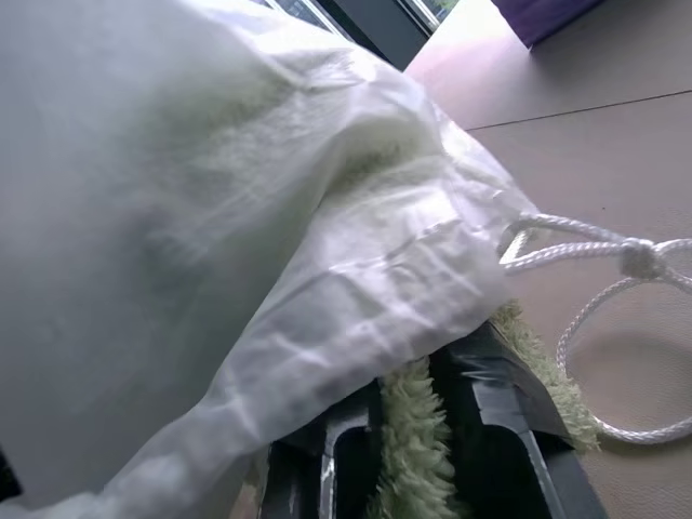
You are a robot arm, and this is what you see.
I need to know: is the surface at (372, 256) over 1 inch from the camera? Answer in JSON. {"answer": true}
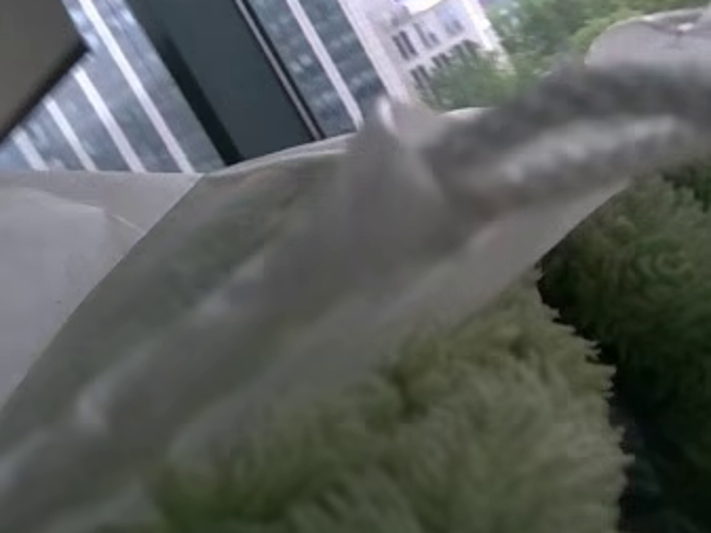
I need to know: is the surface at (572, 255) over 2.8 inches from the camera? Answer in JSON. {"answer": true}
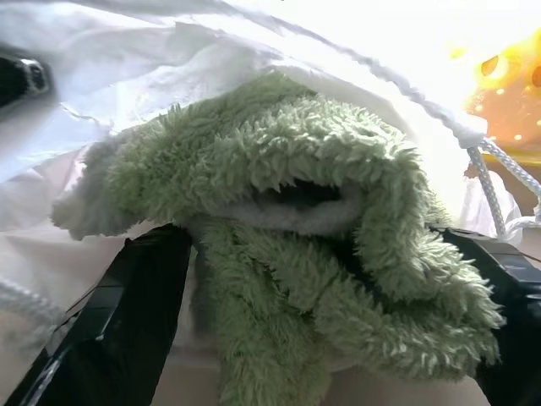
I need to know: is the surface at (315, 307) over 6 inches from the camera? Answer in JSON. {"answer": false}
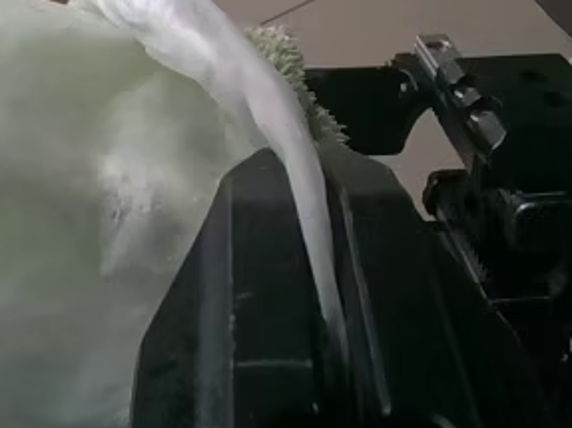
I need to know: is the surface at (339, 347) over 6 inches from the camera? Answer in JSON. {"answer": false}
